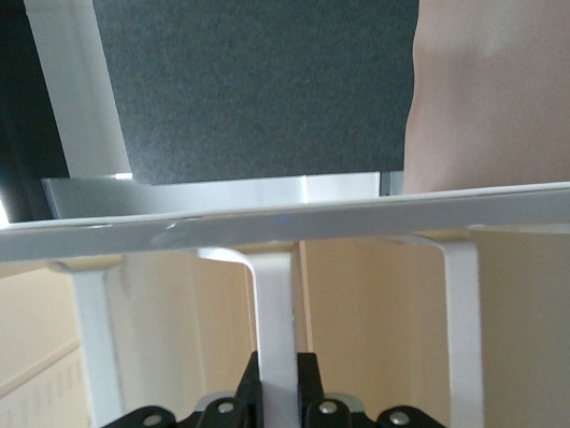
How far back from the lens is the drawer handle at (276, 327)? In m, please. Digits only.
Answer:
0.133
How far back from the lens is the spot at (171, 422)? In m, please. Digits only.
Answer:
0.114
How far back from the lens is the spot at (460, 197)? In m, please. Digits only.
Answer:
0.138
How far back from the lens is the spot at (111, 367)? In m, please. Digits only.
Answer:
0.150
